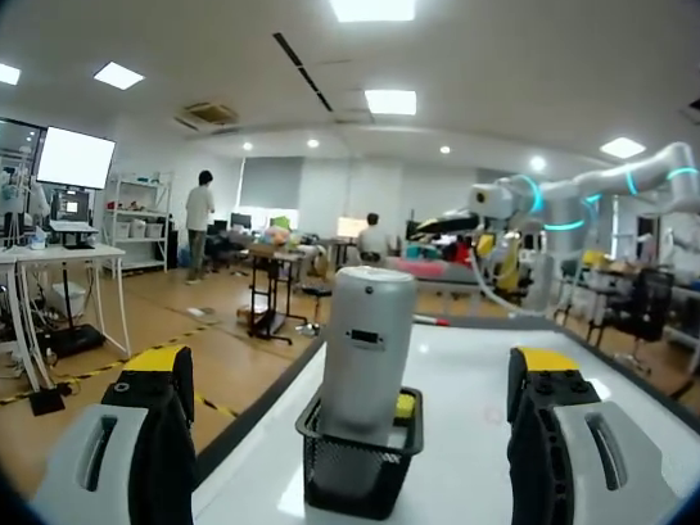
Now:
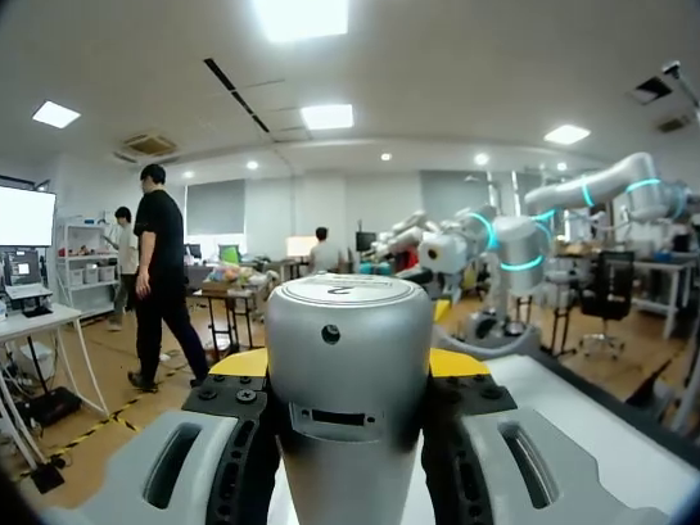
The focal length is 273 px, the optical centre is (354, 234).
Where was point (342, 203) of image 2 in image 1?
[397, 191]
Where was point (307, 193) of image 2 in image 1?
[364, 177]
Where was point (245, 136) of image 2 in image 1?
[308, 113]
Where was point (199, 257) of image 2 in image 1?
[249, 227]
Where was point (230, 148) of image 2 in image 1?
[292, 124]
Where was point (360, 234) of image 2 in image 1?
[411, 222]
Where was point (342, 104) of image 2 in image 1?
[406, 91]
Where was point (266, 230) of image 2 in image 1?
[319, 209]
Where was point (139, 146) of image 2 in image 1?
[201, 114]
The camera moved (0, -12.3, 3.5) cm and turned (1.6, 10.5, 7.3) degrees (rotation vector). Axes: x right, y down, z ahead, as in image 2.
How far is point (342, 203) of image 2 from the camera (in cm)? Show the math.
Same point in image 1: (397, 191)
Lens distortion: small
Corrected for the turn = (397, 191) rotated by (-1.6, -10.5, -7.3) degrees = (341, 197)
Disparity in y = 197 - 203 = -6 px, too small to triangulate
Depth by eye ~ 508.4 cm
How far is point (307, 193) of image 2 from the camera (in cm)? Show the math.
Same point in image 1: (364, 177)
Lens distortion: small
Corrected for the turn = (364, 177) rotated by (-1.6, -10.5, -7.3) degrees = (307, 187)
Disparity in y = 187 - 193 = -6 px, too small to triangulate
Depth by eye ~ 504.2 cm
